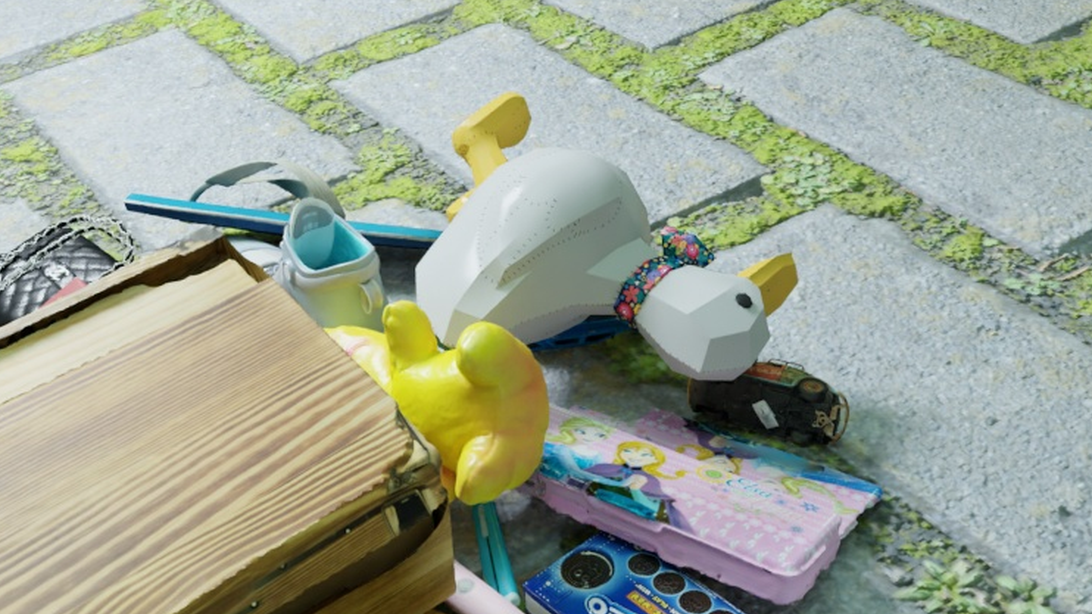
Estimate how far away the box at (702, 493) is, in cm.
89.6
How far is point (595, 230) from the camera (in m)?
0.88
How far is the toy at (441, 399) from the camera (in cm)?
88.5
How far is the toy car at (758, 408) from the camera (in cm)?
95.5
